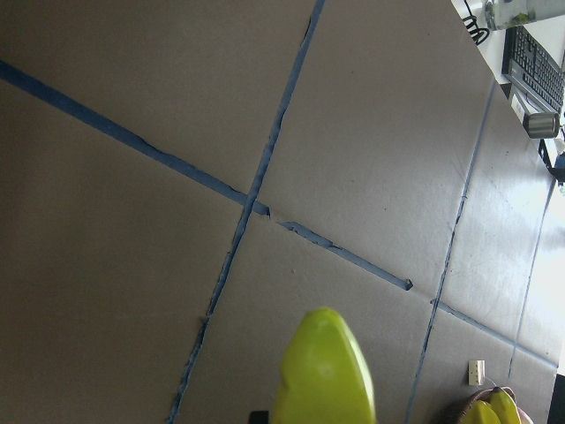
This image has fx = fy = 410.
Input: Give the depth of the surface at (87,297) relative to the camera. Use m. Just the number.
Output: 0.285
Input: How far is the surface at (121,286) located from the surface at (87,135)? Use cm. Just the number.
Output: 10.9
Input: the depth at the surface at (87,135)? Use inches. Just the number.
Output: 10.9
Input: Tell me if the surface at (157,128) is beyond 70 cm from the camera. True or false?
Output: False
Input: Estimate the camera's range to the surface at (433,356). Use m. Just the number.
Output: 0.635
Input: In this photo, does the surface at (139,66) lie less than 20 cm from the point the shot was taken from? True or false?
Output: False
